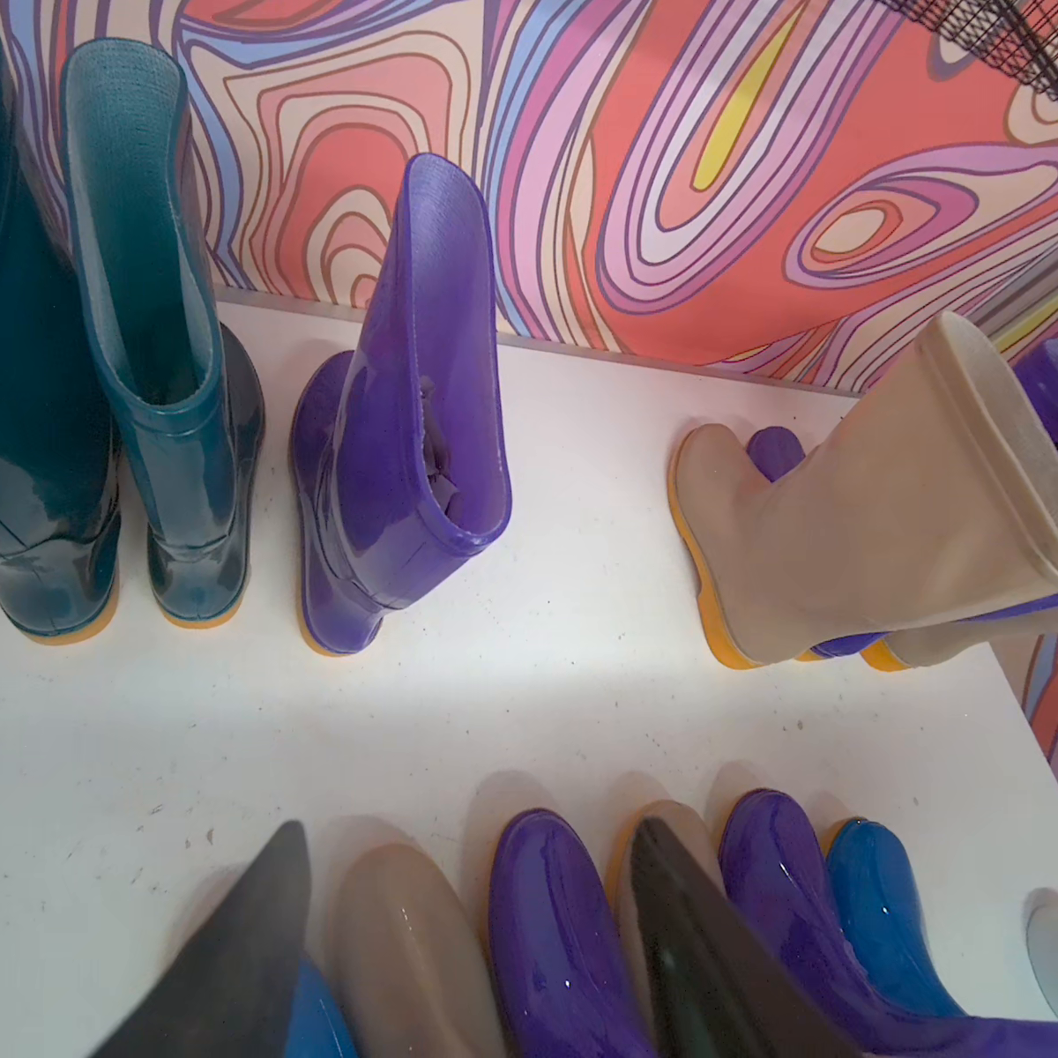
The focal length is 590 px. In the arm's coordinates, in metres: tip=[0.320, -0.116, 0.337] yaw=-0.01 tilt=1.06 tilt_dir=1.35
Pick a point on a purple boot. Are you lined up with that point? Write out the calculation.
Purple boot: pixel (558, 964)
Spot straight below the gripper: (284, 893)
Offset right in the picture ≈ 0.149 m
Offset up in the picture ≈ -0.033 m
Picture right, in the arm's axes = (cos(yaw), sin(yaw)) = (cos(-0.01), sin(-0.01)) = (1.000, -0.010)
Picture up, in the arm's axes = (-sin(yaw), cos(yaw)) = (0.010, 1.000)
Move = offset right × picture right + offset up × picture up = 0.149 × (1.000, -0.010) + (-0.033) × (0.010, 1.000) = (0.149, -0.034) m
New position = tip + move = (0.320, -0.116) + (0.149, -0.034) = (0.469, -0.150) m
Distance to move = √(0.149² + (-0.034)²) = 0.153 m
Lined up (within 0.02 m)? 0.153 ≥ 0.02, so no
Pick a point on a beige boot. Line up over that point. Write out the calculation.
Beige boot: pixel (928, 519)
Spot straight below the gripper: (284, 893)
Offset right in the picture ≈ 0.332 m
Offset up in the picture ≈ 0.181 m
Picture right, in the arm's axes = (cos(yaw), sin(yaw)) = (cos(-0.01), sin(-0.01)) = (1.000, -0.010)
Picture up, in the arm's axes = (-sin(yaw), cos(yaw)) = (0.010, 1.000)
Move = offset right × picture right + offset up × picture up = 0.332 × (1.000, -0.010) + 0.181 × (0.010, 1.000) = (0.334, 0.178) m
New position = tip + move = (0.320, -0.116) + (0.334, 0.178) = (0.654, 0.062) m
Distance to move = √(0.334² + 0.178²) = 0.378 m
Lined up before moving (within 0.02 m)? 0.378 ≥ 0.02, so no
